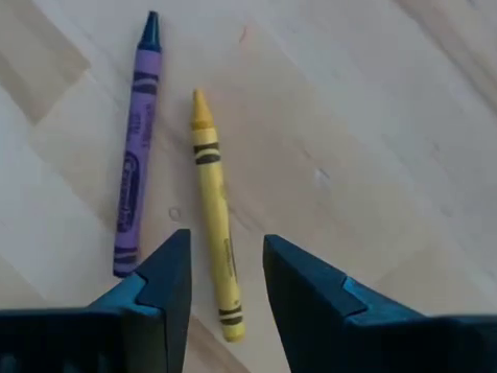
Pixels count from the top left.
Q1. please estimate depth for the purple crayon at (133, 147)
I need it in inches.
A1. 4.6 inches

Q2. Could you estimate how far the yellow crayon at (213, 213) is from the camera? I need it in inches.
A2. 4.6 inches

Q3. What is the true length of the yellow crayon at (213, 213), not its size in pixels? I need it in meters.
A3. 0.094 meters

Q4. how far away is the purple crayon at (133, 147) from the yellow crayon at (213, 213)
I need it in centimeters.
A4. 3.6 centimeters

